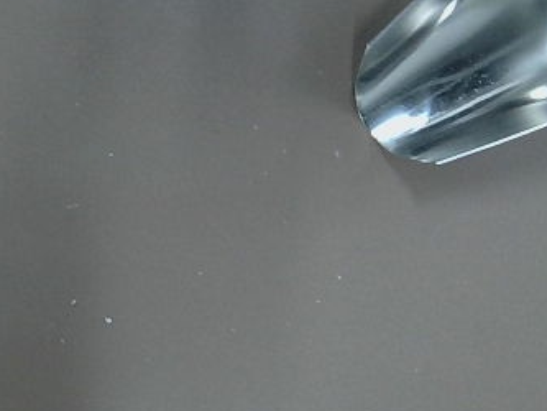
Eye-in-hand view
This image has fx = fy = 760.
Pixel (434, 181) is how far from pixel (270, 352)?
A: 0.058 m
B: 0.122 m
B
Estimate how far from the lens pixel (393, 296) is.
A: 0.824 m
B: 1.724 m
C: 3.608 m
D: 0.394 m
D
what depth is pixel (202, 344) at
A: 0.378 m
B: 0.095 m
C: 0.189 m
D: 0.047 m
A
Where along the depth axis is pixel (119, 7), counting from the camera?
A: 0.382 m
B: 0.047 m
C: 0.095 m
D: 0.191 m
A
